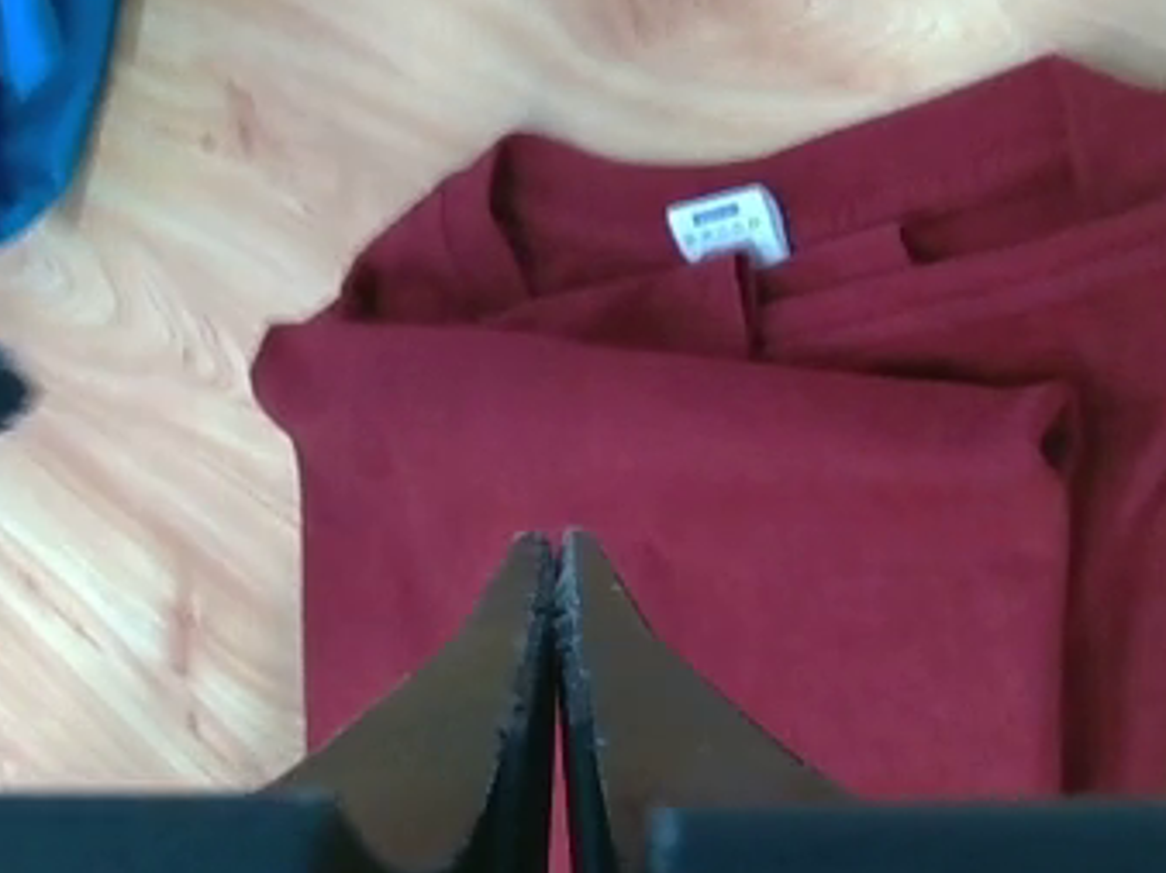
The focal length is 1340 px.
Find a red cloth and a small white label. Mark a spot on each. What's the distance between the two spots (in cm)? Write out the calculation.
Red cloth: pixel (895, 471), depth ≈ 26.1 cm
Small white label: pixel (739, 219), depth ≈ 31.0 cm
Offset across the image ≈ 6.0 cm
Depth offset = 31.0 - 26.1 = 4.9 cm
Distance = √(offset across the image² + depth offset²) = √(6.0² + 4.9²) = 7.7 cm
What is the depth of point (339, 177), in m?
0.42
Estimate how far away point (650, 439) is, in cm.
29.3
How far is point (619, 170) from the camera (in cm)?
34.8
